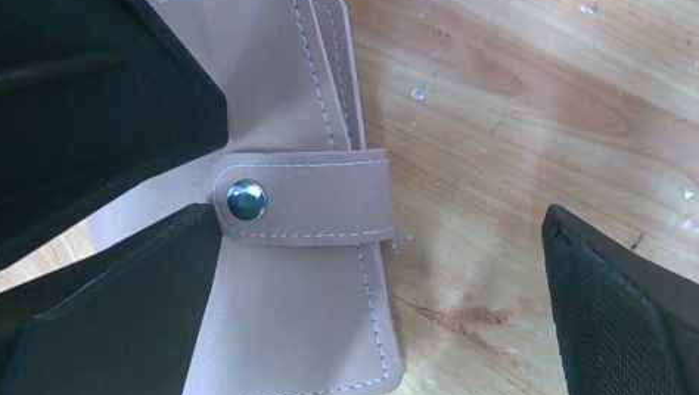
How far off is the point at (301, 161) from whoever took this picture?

Roughly 145 millimetres from the viewpoint.

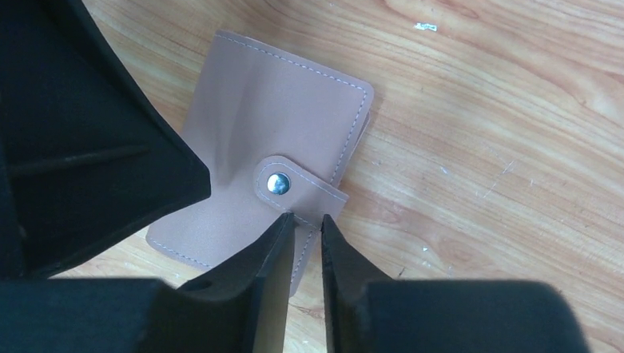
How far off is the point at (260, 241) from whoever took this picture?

Roughly 109 millimetres from the viewpoint.

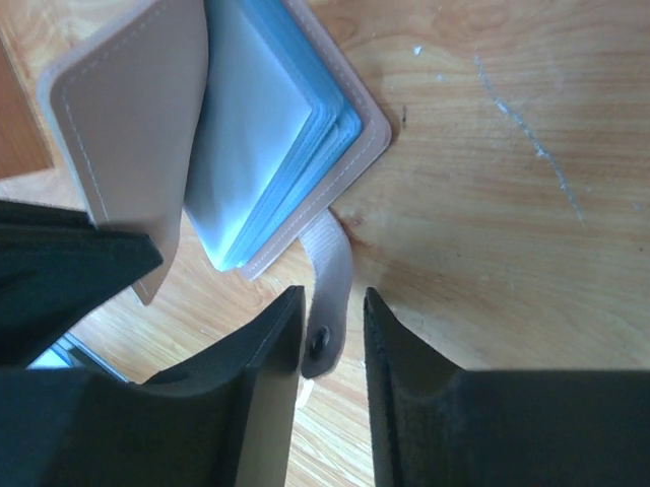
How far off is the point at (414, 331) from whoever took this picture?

Roughly 145 millimetres from the viewpoint.

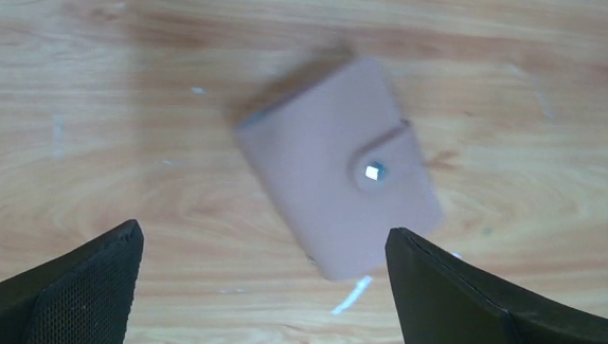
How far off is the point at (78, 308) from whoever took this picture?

Roughly 95 millimetres from the viewpoint.

